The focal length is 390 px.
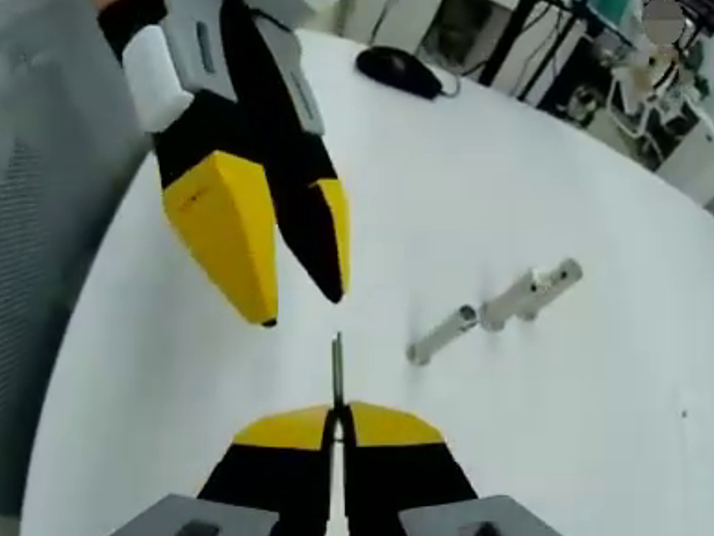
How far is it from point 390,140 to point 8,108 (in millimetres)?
330

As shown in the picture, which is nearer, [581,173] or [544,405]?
[544,405]

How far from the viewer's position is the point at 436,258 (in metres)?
0.31

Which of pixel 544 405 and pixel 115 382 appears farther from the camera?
pixel 544 405

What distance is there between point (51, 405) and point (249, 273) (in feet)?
0.55

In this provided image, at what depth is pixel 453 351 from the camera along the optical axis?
268 millimetres

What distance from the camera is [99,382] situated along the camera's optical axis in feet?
0.59

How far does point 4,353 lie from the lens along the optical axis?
6.60 inches

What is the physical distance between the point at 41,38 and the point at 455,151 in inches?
15.33

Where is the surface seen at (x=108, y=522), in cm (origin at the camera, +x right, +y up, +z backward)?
(-12.4, -13.7, -14.2)

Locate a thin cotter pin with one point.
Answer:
[338,370]

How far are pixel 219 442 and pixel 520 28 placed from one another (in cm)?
88.1

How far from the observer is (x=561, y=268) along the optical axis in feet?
0.87

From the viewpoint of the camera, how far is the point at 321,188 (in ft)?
0.47

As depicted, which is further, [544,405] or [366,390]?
[544,405]

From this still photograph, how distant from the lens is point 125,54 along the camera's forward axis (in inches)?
3.77

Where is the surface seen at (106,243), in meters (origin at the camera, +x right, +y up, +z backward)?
(-0.164, 0.013, -0.220)

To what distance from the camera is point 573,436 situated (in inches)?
10.23
